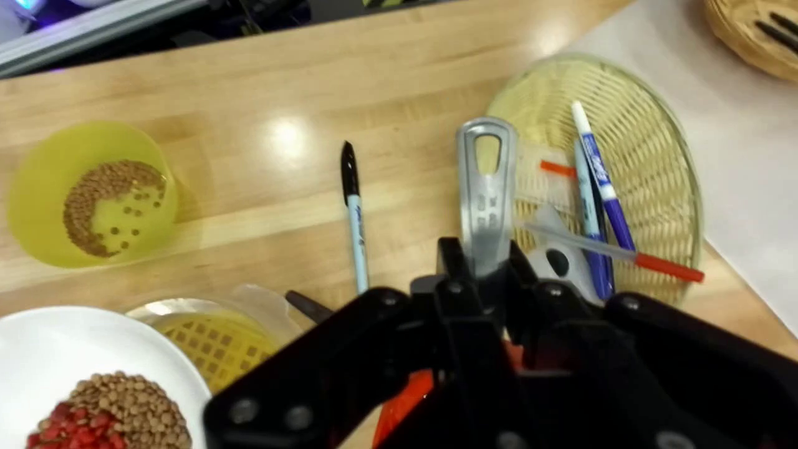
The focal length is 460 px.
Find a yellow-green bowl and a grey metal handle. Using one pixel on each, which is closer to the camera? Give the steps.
Yellow-green bowl: at (140, 214), depth ≈ 37.9 cm
Grey metal handle: at (487, 199), depth ≈ 14.9 cm
Compare the depths: 14.9 < 37.9
Answer: grey metal handle
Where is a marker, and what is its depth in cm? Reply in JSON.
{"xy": [355, 219], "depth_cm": 37.5}
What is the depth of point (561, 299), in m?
0.124
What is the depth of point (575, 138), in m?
0.392
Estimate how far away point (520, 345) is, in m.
0.137
